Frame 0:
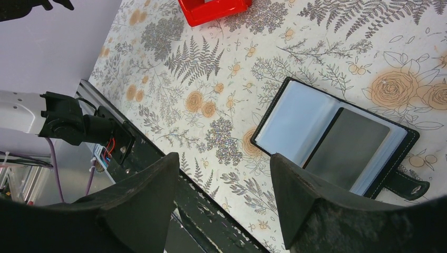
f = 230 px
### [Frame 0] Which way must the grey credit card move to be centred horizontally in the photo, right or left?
left

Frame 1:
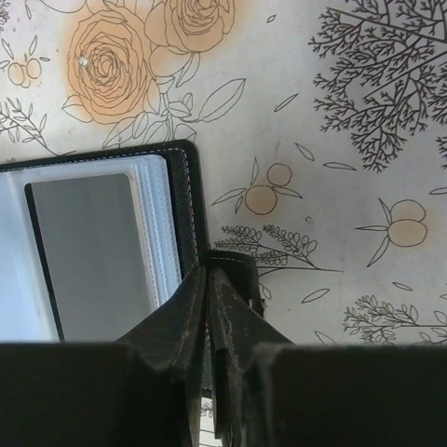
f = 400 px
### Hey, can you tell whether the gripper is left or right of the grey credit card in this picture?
right

